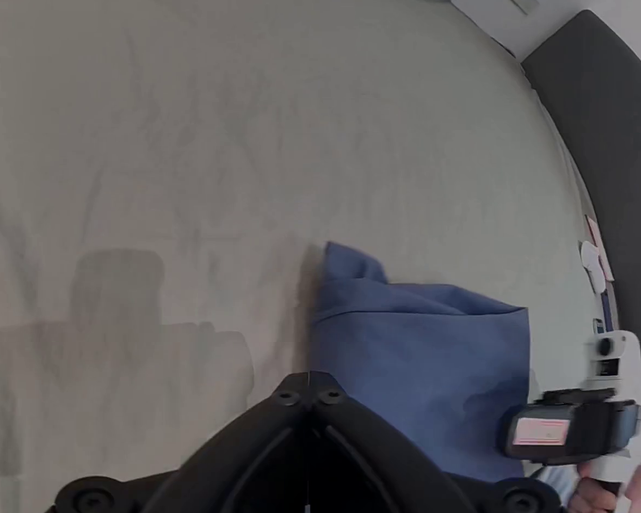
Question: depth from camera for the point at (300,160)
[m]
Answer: 0.24 metres

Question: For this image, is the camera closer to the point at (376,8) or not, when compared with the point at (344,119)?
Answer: No

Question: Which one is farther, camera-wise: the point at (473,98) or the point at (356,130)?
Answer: The point at (473,98)

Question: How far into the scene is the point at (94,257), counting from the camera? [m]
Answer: 0.15 metres

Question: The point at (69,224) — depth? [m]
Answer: 0.14 metres

